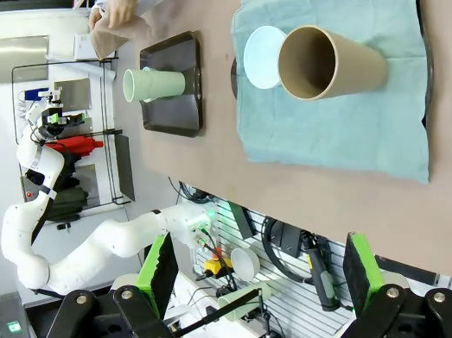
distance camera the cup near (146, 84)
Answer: around 760 millimetres
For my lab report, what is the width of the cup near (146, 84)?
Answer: around 77 millimetres
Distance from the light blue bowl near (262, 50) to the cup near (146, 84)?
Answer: around 364 millimetres
